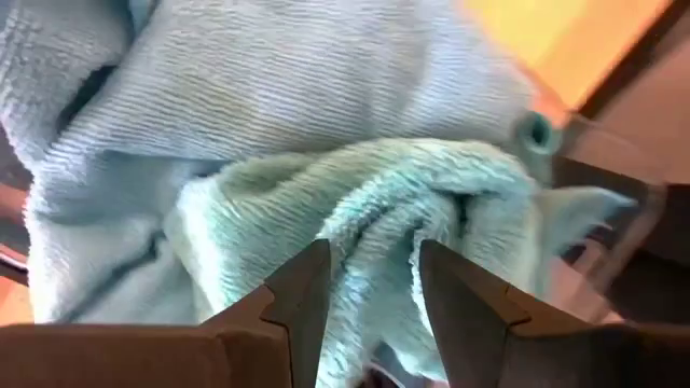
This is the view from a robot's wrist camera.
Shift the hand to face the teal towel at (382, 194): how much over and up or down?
right by 0.1 cm; up by 1.8 cm
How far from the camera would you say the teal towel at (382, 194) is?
about 11.3 cm
